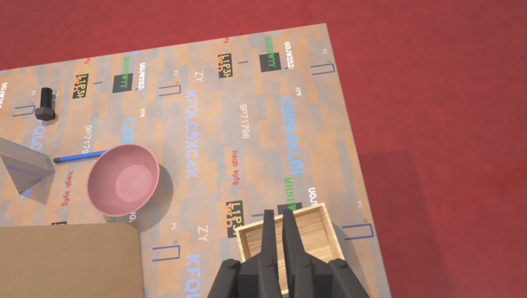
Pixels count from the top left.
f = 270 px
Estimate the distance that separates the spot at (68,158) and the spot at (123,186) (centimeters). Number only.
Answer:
13.5
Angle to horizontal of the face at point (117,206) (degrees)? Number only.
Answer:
47
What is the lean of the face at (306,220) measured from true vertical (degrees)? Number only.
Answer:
90
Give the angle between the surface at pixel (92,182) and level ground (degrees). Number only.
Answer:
66
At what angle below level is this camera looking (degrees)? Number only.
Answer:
69
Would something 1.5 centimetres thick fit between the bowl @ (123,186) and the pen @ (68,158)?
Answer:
Yep.
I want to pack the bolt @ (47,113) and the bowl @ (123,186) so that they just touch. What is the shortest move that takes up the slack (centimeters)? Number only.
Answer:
18.2
